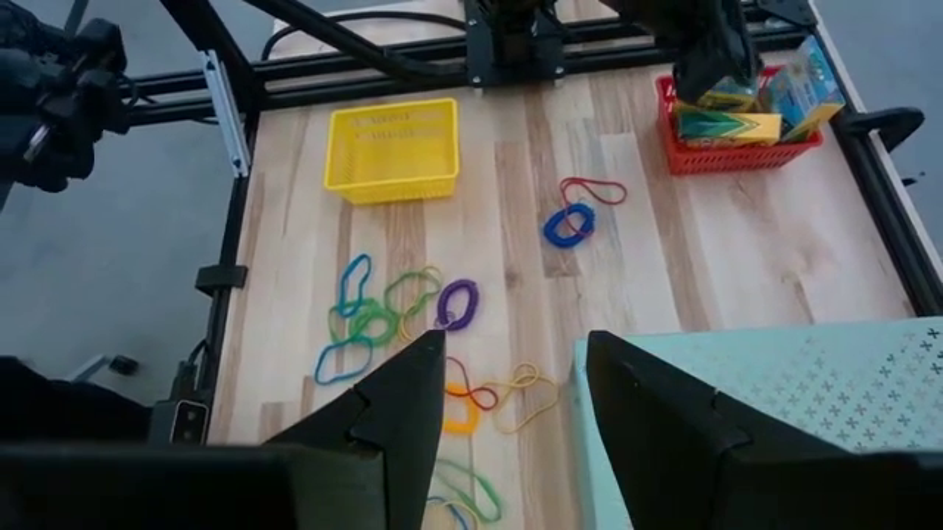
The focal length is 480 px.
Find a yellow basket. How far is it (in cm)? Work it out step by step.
Pixel: (392, 147)
Edge pixels: (386, 104), (395, 202)
Span in pixels = sqrt((395 - 386)^2 + (202 - 104)^2) = 98 px
Physical span ≈ 12.0 cm
Distance = focal length * physical span / span in pixels = 480 * 12.0 / 98 = 58.8 cm
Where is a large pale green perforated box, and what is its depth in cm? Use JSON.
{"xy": [766, 398], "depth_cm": 32.6}
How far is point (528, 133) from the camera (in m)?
0.61
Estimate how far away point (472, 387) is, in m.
0.48
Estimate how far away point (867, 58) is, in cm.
169.7
